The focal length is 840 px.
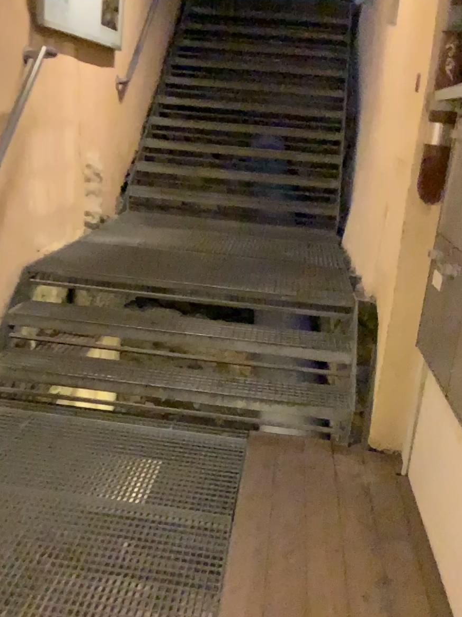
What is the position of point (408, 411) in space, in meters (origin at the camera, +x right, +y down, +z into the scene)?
(0.69, 0.41, 3.34)

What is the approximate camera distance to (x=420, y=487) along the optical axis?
10.1ft

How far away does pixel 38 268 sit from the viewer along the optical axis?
4.23 m

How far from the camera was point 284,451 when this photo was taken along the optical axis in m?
3.45

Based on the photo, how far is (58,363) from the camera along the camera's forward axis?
384 cm

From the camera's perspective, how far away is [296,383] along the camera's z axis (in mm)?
3739

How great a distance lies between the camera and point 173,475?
3122 millimetres

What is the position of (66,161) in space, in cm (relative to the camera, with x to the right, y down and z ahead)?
(-96, -86, 493)

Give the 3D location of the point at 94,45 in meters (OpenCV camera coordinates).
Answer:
(-0.81, -1.55, 5.06)

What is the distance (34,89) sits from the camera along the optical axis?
4.27 metres

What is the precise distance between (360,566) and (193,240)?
2.64m

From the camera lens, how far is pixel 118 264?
4.35 meters

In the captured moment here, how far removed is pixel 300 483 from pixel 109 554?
0.92 m

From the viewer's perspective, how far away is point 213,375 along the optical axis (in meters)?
3.77
